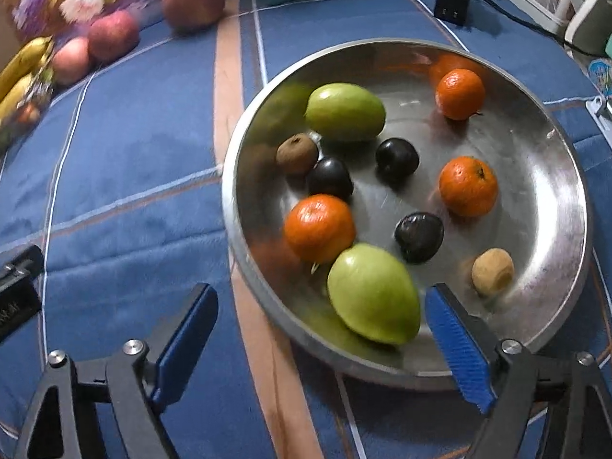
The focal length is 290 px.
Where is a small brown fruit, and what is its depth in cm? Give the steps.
Location: (297, 153)
Opposite edges: (281, 168), (314, 143)
Size in pixels = √((314 - 281)² + (168 - 143)²) = 41 px
Actual size ≈ 2.6 cm
Depth = focal length · actual size / size in pixels = 290 · 2.6 / 41 = 18.4 cm
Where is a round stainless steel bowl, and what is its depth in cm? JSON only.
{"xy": [540, 216], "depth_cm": 15.9}
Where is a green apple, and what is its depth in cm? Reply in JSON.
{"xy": [372, 292], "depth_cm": 12.2}
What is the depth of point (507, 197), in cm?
17.2
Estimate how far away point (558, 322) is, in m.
0.106
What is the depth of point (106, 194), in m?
0.199
